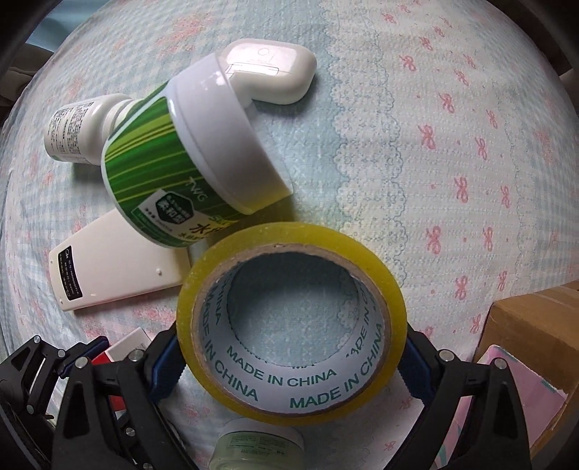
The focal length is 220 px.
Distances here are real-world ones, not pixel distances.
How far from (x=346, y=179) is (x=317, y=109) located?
4.3 centimetres

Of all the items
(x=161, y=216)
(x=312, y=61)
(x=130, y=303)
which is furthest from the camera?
(x=130, y=303)

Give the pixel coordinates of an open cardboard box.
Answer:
(535, 325)

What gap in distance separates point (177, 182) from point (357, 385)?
10.5cm

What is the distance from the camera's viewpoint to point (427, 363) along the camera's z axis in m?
0.066

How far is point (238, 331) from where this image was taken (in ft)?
0.391

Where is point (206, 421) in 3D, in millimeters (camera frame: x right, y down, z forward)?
(-68, 141, 128)

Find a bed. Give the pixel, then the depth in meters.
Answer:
(452, 108), 0.095 meters

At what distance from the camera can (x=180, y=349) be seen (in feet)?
0.274

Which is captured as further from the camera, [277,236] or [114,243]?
[114,243]

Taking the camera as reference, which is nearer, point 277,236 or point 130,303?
point 277,236

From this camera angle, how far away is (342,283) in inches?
4.46

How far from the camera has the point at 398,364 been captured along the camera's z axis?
8.6 cm

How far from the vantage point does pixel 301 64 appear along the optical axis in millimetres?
89

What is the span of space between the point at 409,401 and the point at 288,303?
0.124 m

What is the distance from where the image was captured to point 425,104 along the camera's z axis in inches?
3.85

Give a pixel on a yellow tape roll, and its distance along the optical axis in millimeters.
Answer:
(290,325), 117 millimeters

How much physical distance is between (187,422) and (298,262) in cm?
17.1

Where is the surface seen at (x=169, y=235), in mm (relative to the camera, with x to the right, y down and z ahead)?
(-44, -4, 73)

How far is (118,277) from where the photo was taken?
0.108m

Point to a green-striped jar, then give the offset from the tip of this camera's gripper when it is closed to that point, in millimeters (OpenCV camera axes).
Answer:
(187, 155), offset (-30, -62, -75)
